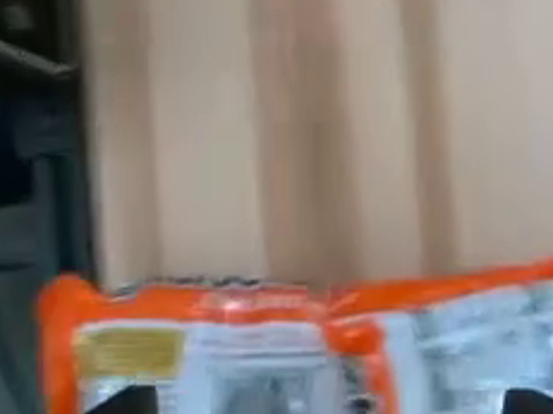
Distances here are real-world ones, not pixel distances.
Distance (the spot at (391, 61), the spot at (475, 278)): 3 inches
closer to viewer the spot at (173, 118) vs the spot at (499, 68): The spot at (499, 68)
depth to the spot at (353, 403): 6 inches
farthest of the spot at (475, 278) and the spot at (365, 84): The spot at (365, 84)
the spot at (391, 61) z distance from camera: 8 inches
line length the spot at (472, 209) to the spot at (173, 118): 3 inches
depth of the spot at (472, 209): 8 inches
